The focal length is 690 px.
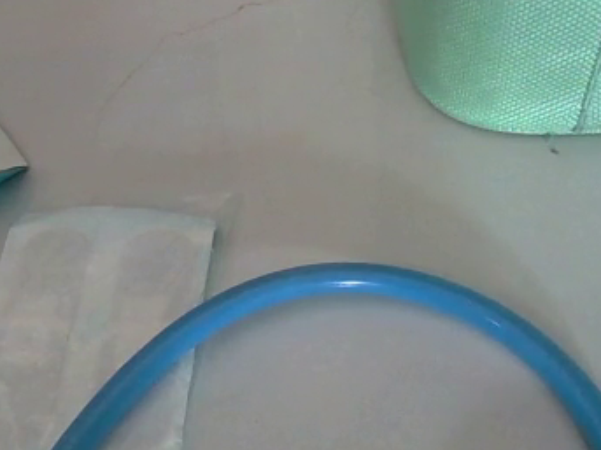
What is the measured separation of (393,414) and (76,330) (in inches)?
3.48

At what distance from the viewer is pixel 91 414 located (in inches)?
6.46

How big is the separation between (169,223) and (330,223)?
0.050m

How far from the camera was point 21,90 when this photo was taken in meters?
0.267

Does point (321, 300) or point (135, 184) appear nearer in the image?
point (321, 300)

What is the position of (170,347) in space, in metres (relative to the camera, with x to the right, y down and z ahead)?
(-0.034, 0.032, 0.177)

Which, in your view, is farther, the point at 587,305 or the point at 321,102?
the point at 321,102

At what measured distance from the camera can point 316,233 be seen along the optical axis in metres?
0.211

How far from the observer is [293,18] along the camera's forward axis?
0.286 m

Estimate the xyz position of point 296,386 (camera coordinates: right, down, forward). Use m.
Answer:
(-0.001, 0.041, 0.177)

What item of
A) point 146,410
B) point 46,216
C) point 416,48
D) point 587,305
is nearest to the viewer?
point 146,410

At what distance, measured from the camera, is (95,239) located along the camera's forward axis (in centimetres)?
20.8

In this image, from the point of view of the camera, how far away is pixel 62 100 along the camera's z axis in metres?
0.261

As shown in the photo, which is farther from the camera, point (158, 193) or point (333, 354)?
point (158, 193)

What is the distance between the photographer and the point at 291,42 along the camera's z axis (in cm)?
27.6

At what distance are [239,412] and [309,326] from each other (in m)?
0.031

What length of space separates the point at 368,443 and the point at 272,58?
0.517ft

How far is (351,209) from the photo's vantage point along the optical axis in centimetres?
21.7

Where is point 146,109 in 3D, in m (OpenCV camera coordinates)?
(-0.058, -0.043, 0.254)

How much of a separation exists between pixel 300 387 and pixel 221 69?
140 millimetres

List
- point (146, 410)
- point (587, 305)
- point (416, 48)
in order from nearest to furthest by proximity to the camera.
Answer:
point (146, 410) < point (587, 305) < point (416, 48)

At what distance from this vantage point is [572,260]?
0.202 metres

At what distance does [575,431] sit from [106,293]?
0.413ft
